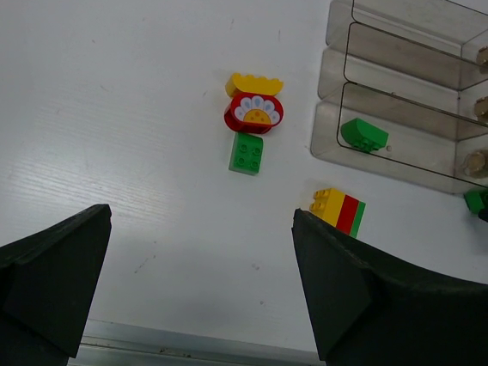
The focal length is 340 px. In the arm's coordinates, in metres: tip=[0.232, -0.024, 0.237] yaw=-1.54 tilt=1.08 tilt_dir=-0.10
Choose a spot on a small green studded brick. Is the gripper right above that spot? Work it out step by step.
Small green studded brick: pixel (246, 146)
Where the gripper would land: (160, 229)
Offset right in the image ≈ 0.092 m
Offset up in the image ≈ 0.094 m
Image right, in the arm's axes = (cos(yaw), sin(yaw)) = (cos(-1.54), sin(-1.54)) = (0.031, -1.000)
Image up, in the arm's axes = (-sin(yaw), cos(yaw)) = (1.000, 0.031)
Move = offset right · image right + offset up · image up = 0.092 · (0.031, -1.000) + 0.094 · (1.000, 0.031) = (0.097, -0.089) m
Goal = tip + move = (0.232, -0.024) + (0.097, -0.089) = (0.329, -0.113) m
Distance to move = √(0.097² + (-0.089)²) = 0.132 m
Lined up (within 0.02 m)? 0.132 ≥ 0.02, so no
